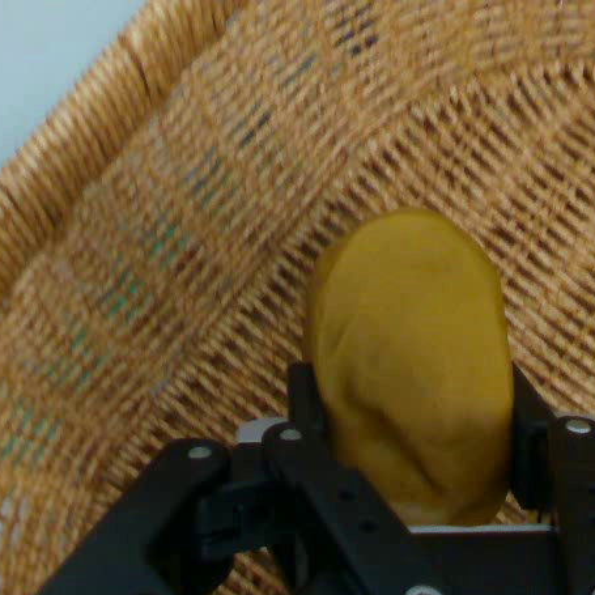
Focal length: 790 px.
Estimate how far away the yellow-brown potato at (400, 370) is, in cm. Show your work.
Physical span ~ 4.1 cm
Edges: (317, 380), (509, 358)
Span in pixels = sqrt((509 - 317)**2 + (380 - 358)**2) = 193 px
Distance from the camera = focal length * physical span / span in pixels = 790 * 4.1 / 193 = 16.8 cm
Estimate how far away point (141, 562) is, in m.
0.109
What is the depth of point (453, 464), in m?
0.164
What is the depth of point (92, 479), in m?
0.228
